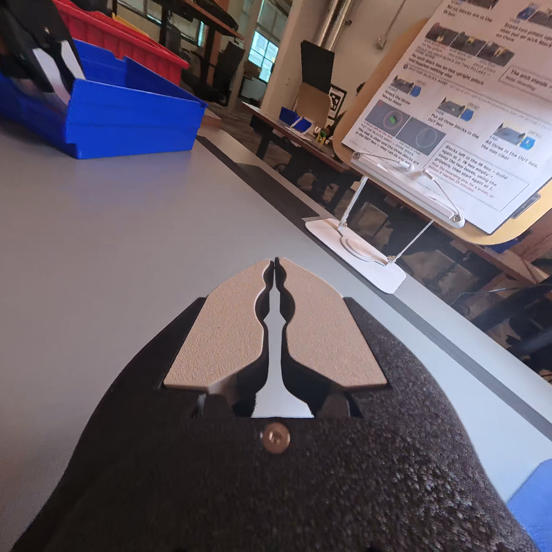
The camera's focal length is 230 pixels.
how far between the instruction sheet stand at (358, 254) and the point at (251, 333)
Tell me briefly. Roughly 0.450m in a straight line.
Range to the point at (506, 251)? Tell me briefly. 1.561m.
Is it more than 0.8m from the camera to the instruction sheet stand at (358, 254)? No
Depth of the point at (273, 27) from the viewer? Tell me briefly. The camera is 4.982m from the point at (273, 27).
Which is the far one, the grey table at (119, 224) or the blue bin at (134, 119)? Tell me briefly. Looks like the blue bin.
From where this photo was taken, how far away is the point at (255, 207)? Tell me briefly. The camera is 0.465m from the point at (255, 207).
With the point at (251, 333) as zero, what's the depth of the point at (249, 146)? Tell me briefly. The point at (249, 146) sits 3.878m further back.
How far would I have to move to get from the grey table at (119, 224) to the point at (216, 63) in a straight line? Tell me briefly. Around 3.940m, point to point.
